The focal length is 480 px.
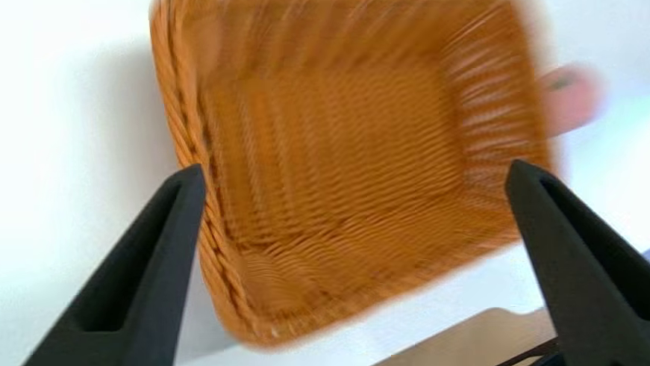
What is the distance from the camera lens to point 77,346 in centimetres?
7.1

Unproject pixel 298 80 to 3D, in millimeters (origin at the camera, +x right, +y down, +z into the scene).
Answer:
(-21, -79, 374)

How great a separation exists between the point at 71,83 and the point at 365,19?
197mm

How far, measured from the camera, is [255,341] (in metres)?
0.249

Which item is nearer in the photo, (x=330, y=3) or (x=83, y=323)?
(x=83, y=323)

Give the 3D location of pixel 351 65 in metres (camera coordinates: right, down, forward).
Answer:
(0.022, -0.096, 0.396)

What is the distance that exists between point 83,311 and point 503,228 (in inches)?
12.97

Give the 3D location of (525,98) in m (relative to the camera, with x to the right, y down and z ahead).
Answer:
(0.167, -0.070, 0.401)

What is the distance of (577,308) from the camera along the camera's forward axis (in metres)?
0.092

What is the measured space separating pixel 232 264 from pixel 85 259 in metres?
0.110

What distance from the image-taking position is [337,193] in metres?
0.382

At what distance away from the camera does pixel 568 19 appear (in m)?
0.581

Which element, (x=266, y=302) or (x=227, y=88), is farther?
(x=227, y=88)

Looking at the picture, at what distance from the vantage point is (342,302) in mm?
280

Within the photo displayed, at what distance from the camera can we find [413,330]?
41.7cm

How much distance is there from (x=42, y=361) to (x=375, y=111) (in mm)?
360

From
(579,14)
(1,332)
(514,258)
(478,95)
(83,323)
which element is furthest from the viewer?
(579,14)

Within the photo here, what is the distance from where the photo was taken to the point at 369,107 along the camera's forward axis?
1.332 feet

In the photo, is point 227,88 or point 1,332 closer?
point 1,332

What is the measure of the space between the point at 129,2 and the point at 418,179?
0.855 feet

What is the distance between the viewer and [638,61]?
2.169 feet

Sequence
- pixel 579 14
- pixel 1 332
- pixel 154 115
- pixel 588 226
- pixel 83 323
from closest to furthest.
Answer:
1. pixel 83 323
2. pixel 588 226
3. pixel 1 332
4. pixel 154 115
5. pixel 579 14

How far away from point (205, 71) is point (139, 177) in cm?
8.2
